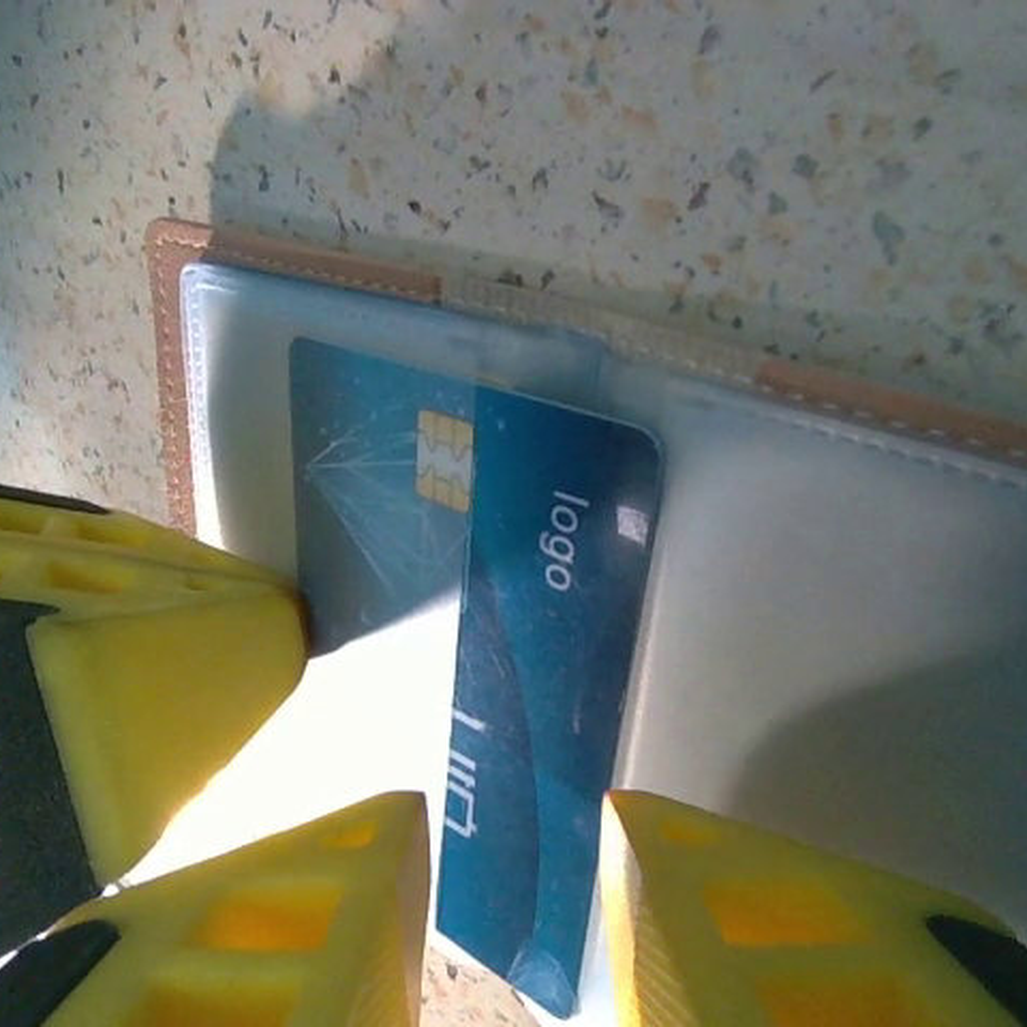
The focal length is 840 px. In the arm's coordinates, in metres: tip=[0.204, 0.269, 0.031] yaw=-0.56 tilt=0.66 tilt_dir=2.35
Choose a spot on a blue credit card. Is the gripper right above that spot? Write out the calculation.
Blue credit card: pixel (542, 642)
Where the gripper would land: (599, 757)
Error right in the image ≈ -0.008 m
Error up in the image ≈ 0.015 m
Image right, in the arm's axes = (cos(yaw), sin(yaw)) = (cos(-0.56), sin(-0.56)) = (0.847, -0.531)
Image up, in the arm's axes = (-sin(yaw), cos(yaw)) = (0.531, 0.847)
Move = error right × image right + error up × image up = -0.008 × (0.847, -0.531) + 0.015 × (0.531, 0.847) = (0.001, 0.017) m
Target = tip + move = (0.204, 0.269) + (0.001, 0.017) = (0.205, 0.286) m
Distance to move = √(0.001² + 0.017²) = 0.017 m
Lined up (within 0.02 m)? 0.017 < 0.02, so yes
